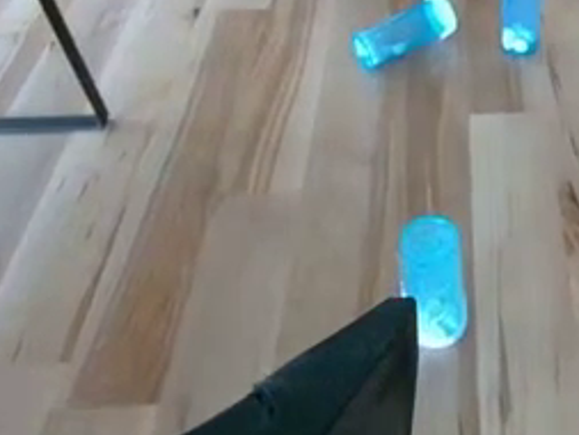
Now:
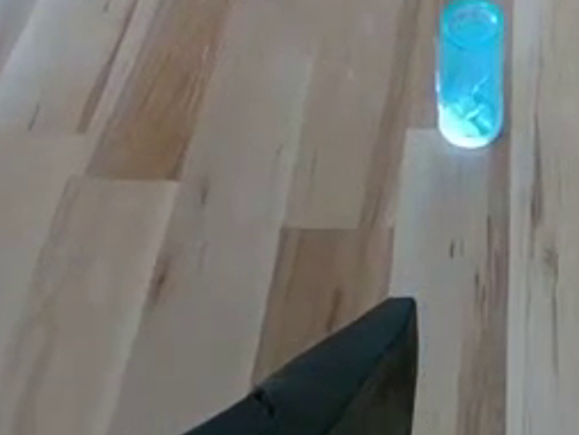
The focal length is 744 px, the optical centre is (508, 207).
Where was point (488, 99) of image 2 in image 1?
[453, 300]
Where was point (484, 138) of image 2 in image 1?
[450, 337]
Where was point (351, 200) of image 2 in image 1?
hidden
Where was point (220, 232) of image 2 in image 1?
out of view
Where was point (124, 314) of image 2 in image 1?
out of view
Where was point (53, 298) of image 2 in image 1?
out of view
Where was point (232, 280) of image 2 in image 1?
out of view
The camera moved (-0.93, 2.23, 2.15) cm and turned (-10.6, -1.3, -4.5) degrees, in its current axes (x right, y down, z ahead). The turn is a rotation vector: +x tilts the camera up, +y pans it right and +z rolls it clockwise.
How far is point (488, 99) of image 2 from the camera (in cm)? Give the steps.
In image 1: (453, 300)
Lens distortion: small
With the camera's turn undone = (453, 300) rotated by (10.6, 1.3, 4.5) degrees = (469, 158)
Shift in y = 158 - 99 = 59 px
Pixels from centre = 158 - 207 = -49 px
Depth = (focal length * move down - pixels from centre * move ahead) / shift = (744 * 2.23 - (-49) * 2.15) / 59 = (1659.12 - (-105.35)) / 59 = 1764.47 / 59 = 29.9 cm
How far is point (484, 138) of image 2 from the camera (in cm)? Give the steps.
In image 1: (450, 337)
Lens distortion: small
With the camera's turn undone = (450, 337) rotated by (10.6, 1.3, 4.5) degrees = (463, 194)
Shift in y = 194 - 138 = 56 px
Pixels from centre = 194 - 207 = -13 px
Depth = (focal length * move down - pixels from centre * move ahead) / shift = (744 * 2.23 - (-13) * 2.15) / 56 = (1659.12 - (-27.95)) / 56 = 1687.07 / 56 = 30.1 cm
